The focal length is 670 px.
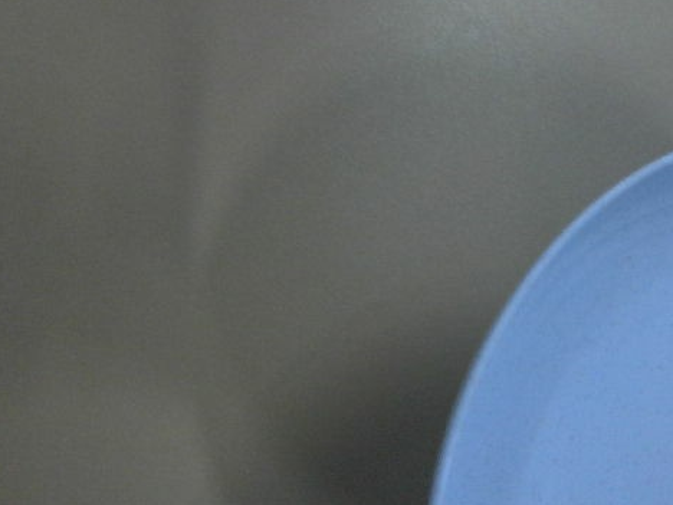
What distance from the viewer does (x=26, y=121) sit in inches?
8.55

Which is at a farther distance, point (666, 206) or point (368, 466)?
point (368, 466)

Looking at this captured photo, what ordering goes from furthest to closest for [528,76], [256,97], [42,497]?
[528,76] → [256,97] → [42,497]

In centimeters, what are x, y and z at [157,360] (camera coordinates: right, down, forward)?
(-5.8, 3.5, 22.2)

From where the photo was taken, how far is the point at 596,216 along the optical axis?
18.0cm

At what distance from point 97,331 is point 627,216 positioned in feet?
0.542

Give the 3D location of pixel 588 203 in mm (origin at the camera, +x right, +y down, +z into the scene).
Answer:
(102, -20, 265)

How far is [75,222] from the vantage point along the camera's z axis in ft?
0.718

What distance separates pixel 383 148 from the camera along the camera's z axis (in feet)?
0.804

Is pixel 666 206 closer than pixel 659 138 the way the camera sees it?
Yes

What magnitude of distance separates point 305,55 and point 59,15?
0.266ft

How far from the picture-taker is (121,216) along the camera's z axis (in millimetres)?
222

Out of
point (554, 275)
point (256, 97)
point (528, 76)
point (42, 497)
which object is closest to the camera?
point (554, 275)

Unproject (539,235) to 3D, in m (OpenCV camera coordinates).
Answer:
(0.080, -0.007, 0.258)

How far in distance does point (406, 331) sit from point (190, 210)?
3.43 inches

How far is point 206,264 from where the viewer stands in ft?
0.747

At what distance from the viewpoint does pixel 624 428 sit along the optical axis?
0.605 ft

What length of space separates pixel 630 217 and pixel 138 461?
6.61 inches

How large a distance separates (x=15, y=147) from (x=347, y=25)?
0.120 metres

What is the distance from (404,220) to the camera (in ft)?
0.805

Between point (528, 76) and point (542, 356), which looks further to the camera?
point (528, 76)

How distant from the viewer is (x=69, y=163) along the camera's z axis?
0.720 ft

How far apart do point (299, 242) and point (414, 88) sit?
7.3cm
